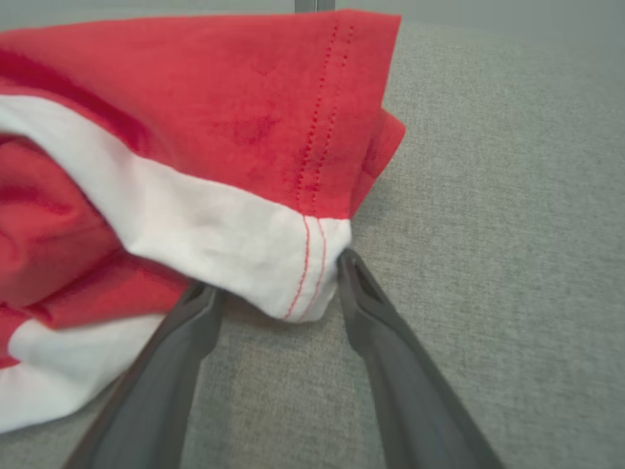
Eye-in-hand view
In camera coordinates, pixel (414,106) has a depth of 17.8 cm.
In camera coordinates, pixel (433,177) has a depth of 14.7 cm.
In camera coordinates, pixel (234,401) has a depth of 9.2 cm.
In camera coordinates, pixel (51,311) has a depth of 8.3 cm.
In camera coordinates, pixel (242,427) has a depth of 8.9 cm.
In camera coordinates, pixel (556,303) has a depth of 11.7 cm.
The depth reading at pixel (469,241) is 12.9 cm.
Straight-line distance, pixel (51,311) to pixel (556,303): 16.0 cm.
